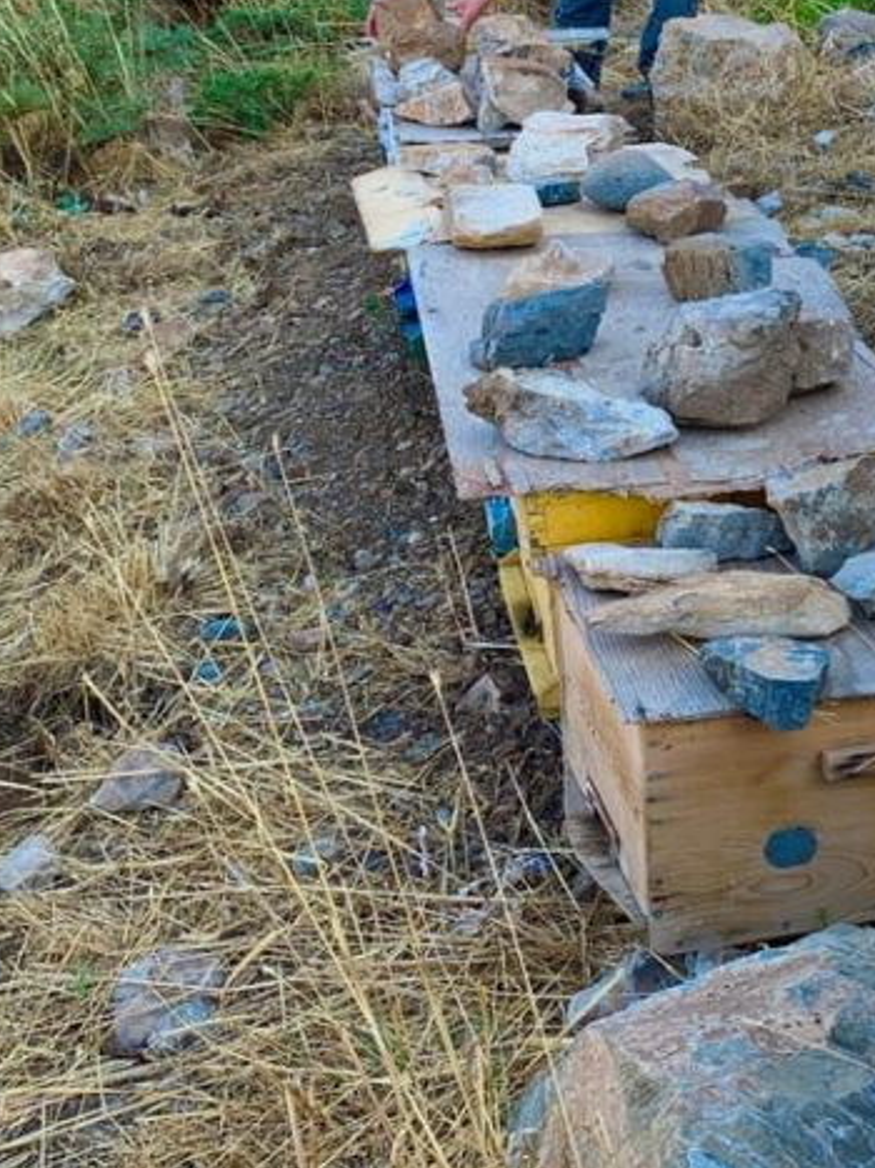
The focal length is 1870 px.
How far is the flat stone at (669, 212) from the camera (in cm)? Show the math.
Opposite edges: (626, 224), (726, 198)
True span ≈ 23.5 cm
Span in pixels = sqrt((726 - 626)^2 + (224 - 198)^2) = 103 px
Depth = focal length * true span / span in pixels = 1870 * 23.5 / 103 = 426.7 cm
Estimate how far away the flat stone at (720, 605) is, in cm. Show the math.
Opposite edges: (589, 615), (852, 610)
True span ≈ 37.9 cm
Span in pixels = sqrt((852 - 589)^2 + (615 - 610)^2) = 263 px
Depth = focal length * true span / span in pixels = 1870 * 37.9 / 263 = 269.5 cm
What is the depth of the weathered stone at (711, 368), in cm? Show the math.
Opposite edges: (644, 361), (798, 361)
True span ≈ 27.0 cm
Span in pixels = 798 - 644 = 154 px
Depth = focal length * true span / span in pixels = 1870 * 27.0 / 154 = 327.9 cm
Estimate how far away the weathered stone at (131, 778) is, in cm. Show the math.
Opposite edges: (94, 789), (185, 789)
True span ≈ 16.2 cm
Span in pixels = 185 - 94 = 91 px
Depth = focal length * true span / span in pixels = 1870 * 16.2 / 91 = 332.9 cm
